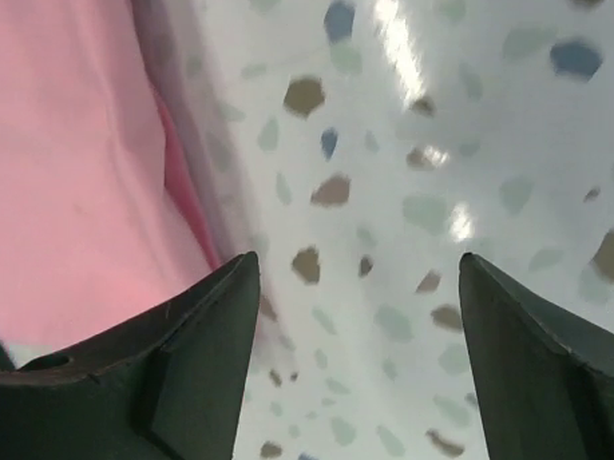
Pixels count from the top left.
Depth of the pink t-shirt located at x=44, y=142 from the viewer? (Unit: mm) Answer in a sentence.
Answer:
The camera is 238mm from the pink t-shirt located at x=44, y=142.
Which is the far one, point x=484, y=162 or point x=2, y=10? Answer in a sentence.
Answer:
Point x=2, y=10, it's more distant.
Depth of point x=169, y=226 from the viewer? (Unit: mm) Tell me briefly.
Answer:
Depth: 221mm.
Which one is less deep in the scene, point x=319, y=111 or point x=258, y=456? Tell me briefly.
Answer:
Going with point x=319, y=111.
